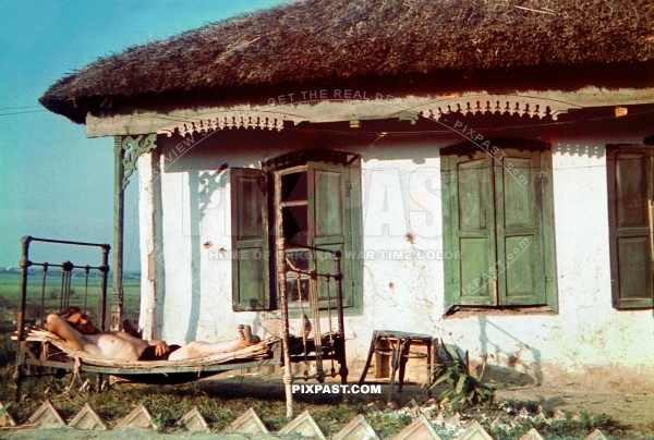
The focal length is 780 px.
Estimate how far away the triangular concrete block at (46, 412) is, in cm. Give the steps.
Edges: (27, 420), (64, 421)
Real span ≈ 28.0 cm
Span in pixels = √((64 − 27)² + (421 − 420)²) = 37 px
Depth = focal length × real span / span in pixels = 780 × 28.0 / 37 = 590.3 cm
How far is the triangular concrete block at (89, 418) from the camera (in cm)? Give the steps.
Edges: (68, 425), (106, 425)
Real span ≈ 28.1 cm
Span in pixels = 106 − 68 = 38 px
Depth = focal length × real span / span in pixels = 780 × 28.1 / 38 = 576.8 cm
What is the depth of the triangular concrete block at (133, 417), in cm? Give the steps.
Edges: (114, 426), (153, 425)
Real span ≈ 28.0 cm
Span in pixels = √((153 − 114)² + (426 − 425)²) = 39 px
Depth = focal length × real span / span in pixels = 780 × 28.0 / 39 = 560.0 cm
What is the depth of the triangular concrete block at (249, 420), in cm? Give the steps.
Edges: (225, 430), (268, 430)
Real span ≈ 29.2 cm
Span in pixels = 268 − 225 = 43 px
Depth = focal length × real span / span in pixels = 780 × 29.2 / 43 = 529.7 cm
